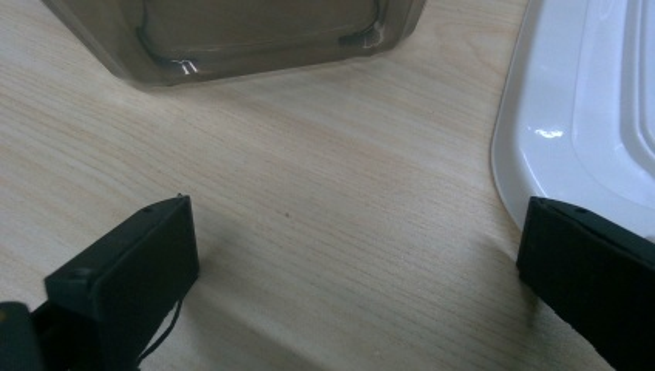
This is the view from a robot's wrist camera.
how far away is the spot at pixel x=603, y=84 from the camera in this shot
Answer in a sentence.

I'd say 0.125 m.

From the camera, how far is the spot at pixel x=244, y=211? Answer in a sentence.

The spot at pixel x=244, y=211 sits about 0.106 m away.

I need to know which is nearer the camera, the spot at pixel x=34, y=237 or the spot at pixel x=62, y=108. Tell me briefly.

Should be the spot at pixel x=34, y=237.

How far does the camera sit from the spot at pixel x=54, y=64? Tell me briefly.

0.134 m from the camera.

Figure out whether the spot at pixel x=212, y=30 or the spot at pixel x=549, y=40 is nearer the camera. Answer in a sentence.

It's the spot at pixel x=212, y=30.

I'm wondering how far the spot at pixel x=34, y=237 is from the spot at pixel x=549, y=40. Tell me briefly.

Just about 0.194 m.

Say how far the spot at pixel x=54, y=64 is from the spot at pixel x=603, y=84. Tell me briefly.

Estimated: 0.214 m.

If you measured straight from the spot at pixel x=62, y=108 to the spot at pixel x=244, y=211 with a ruler, what would you get? Tell me briefly.

Roughly 0.084 m in a straight line.

